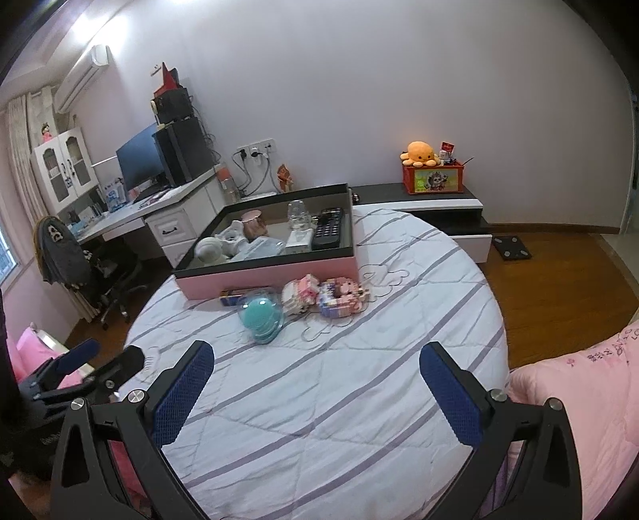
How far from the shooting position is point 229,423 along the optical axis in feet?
0.658

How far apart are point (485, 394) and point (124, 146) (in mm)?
2079

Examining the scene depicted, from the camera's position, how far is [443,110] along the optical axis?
103.9 centimetres

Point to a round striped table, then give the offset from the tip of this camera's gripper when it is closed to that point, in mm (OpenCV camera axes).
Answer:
(340, 400), offset (22, 79, 75)

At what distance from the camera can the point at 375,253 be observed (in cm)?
36.2

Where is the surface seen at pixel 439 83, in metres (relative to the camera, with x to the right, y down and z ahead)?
(0.702, -1.069, 0.937)

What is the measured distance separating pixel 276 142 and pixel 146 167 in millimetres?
953

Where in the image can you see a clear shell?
[262,316]

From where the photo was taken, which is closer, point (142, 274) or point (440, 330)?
point (440, 330)

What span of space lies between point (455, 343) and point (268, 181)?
1511 mm

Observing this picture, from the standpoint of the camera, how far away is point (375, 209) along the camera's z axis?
0.476 metres

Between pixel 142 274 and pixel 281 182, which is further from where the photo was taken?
pixel 142 274

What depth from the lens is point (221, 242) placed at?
0.385 metres

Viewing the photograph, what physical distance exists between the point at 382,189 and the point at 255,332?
127.6cm

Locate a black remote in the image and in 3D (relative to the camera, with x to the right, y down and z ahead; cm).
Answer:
(328, 228), at (2.3, -7.6, 40.8)

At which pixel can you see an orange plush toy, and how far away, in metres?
(419, 154), 1.072 metres

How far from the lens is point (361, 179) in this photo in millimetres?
1416

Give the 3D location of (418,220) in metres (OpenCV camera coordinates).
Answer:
(0.187, -0.097, 0.411)

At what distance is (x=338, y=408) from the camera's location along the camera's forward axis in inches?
7.79

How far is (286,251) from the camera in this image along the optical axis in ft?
1.264

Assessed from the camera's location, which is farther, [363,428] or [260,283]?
[260,283]
